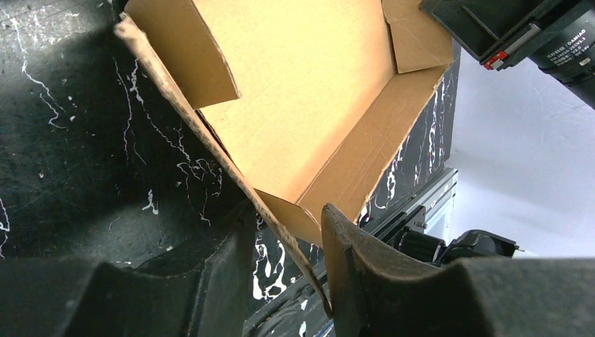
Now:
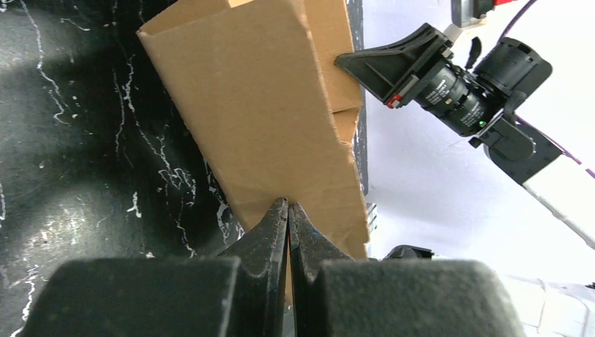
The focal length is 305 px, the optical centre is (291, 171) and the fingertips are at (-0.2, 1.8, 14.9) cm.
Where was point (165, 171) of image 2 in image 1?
[184, 163]
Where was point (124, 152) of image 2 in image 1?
[134, 149]
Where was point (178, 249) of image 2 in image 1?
[201, 240]
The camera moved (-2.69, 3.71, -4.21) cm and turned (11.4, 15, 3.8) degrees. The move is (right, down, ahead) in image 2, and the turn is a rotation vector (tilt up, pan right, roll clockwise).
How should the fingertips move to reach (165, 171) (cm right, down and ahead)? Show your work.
Same point in image 1: (184, 163)
Lens distortion: small
With the camera's turn undone = (184, 163) rotated by (-11.4, -15, -3.8) degrees = (81, 239)
Disparity in x = 81 − 165 = -84 px
Pixels from centre = 81 − 291 = -210 px
Depth = (focal length × move right − pixels from centre × move ahead) / disparity = (305 × (-2.69) − (-210) × (-4.21)) / (-84) = (-820.45 − 884.1) / (-84) = -1704.55 / (-84) = 20.3 cm
Right of the camera ≈ -8.5 cm
Down from the camera ≈ 0.0 cm
Offset = (right, down, depth) − fingertips = (-8.5, 0.0, 20.3) − (-0.2, 1.8, 14.9) = (-8.3, -1.8, 5.4) cm
If I closed now, would that point be between the fingertips? no
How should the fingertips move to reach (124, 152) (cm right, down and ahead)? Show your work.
Same point in image 1: (134, 149)
Lens distortion: small
With the camera's turn undone = (134, 149) rotated by (-11.4, -15, -3.8) degrees = (12, 228)
Disparity in x = 12 − 124 = -112 px
Pixels from centre = 12 − 291 = -279 px
Depth = (focal length × move right − pixels from centre × move ahead) / disparity = (305 × (-2.69) − (-279) × (-4.21)) / (-112) = (-820.45 − 1174.59) / (-112) = -1995.04 / (-112) = 17.8 cm
Right of the camera ≈ -9.9 cm
Down from the camera ≈ -1.1 cm
Offset = (right, down, depth) − fingertips = (-9.9, -1.1, 17.8) − (-0.2, 1.8, 14.9) = (-9.7, -2.9, 2.9) cm
If I closed now, would that point be between the fingertips? no
